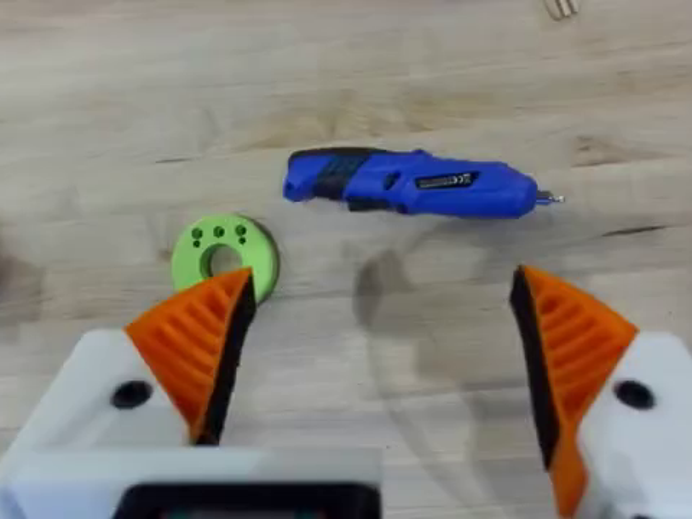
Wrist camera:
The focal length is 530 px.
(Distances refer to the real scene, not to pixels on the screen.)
Query: how far apart the spot at pixel (404, 206) and the spot at pixel (55, 67)
Result: approx. 0.368 metres
Query: Find the distance between the spot at pixel (55, 67) and the camera.
Result: approx. 0.507 metres
Query: Say the depth of the green disc at (225, 255).
Result: approx. 0.472 metres
Query: Which is farther away in this picture, the spot at pixel (404, 206) or the spot at pixel (366, 26)?
Result: the spot at pixel (366, 26)
Query: From the camera, how far is the spot at pixel (289, 110)?
Result: approx. 0.473 metres
Query: depth from camera for the spot at pixel (322, 30)
Result: approx. 0.471 metres
